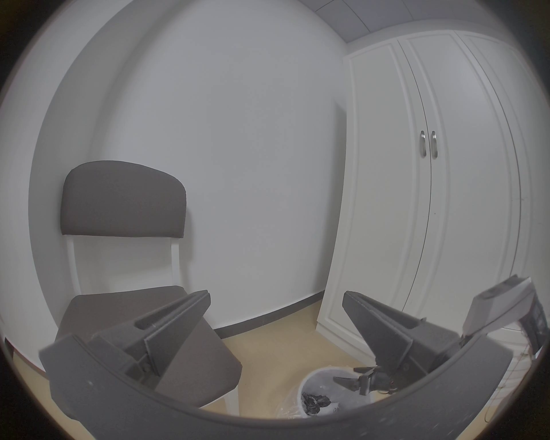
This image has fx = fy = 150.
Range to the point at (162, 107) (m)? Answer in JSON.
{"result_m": 0.37}

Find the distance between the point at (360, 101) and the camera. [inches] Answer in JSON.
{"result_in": 23}

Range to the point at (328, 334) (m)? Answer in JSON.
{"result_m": 0.71}

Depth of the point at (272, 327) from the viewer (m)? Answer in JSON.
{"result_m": 0.80}

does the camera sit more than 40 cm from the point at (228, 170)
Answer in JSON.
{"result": true}

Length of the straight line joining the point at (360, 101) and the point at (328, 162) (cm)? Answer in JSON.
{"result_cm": 44}

